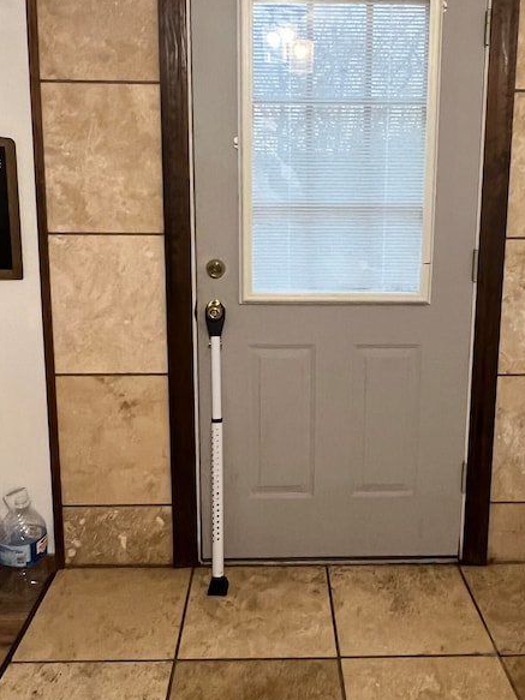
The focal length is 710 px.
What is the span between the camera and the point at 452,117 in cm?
209

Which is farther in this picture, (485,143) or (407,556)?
(407,556)

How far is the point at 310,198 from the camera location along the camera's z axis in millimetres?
2165

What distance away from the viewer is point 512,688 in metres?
1.91

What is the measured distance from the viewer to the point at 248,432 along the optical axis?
2385 millimetres

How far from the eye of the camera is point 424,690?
6.28 feet

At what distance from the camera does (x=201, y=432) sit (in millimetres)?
2378

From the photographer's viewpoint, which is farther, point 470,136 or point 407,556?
point 407,556

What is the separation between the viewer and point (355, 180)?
2.15 metres

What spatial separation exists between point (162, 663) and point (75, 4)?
189cm

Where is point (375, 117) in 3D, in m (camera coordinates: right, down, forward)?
(0.34, -0.71, 2.10)

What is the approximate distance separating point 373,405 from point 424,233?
59 centimetres

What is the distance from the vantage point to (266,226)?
86.3 inches

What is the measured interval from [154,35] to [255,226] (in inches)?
25.0

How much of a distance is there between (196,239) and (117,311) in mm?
343

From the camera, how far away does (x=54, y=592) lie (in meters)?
2.36

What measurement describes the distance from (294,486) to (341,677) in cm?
63

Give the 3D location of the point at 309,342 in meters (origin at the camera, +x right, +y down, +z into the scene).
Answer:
(0.15, -0.02, 2.30)

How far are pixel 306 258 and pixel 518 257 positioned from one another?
0.67 metres

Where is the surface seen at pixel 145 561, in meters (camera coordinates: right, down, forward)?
(-0.39, 0.71, 2.48)
